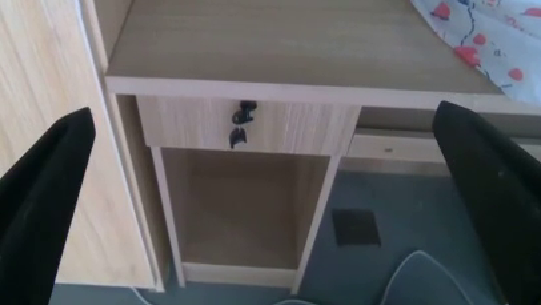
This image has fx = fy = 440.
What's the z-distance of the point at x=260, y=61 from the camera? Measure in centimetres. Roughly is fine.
52
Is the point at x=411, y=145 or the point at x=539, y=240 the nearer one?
point at x=539, y=240
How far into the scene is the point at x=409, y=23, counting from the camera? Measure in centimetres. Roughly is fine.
59
